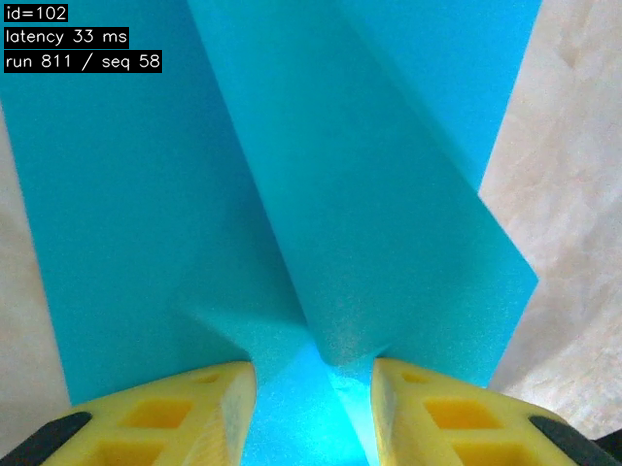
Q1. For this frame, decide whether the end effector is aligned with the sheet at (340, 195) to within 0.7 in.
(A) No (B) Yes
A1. (A) No

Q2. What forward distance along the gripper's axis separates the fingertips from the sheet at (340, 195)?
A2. 0.3 in

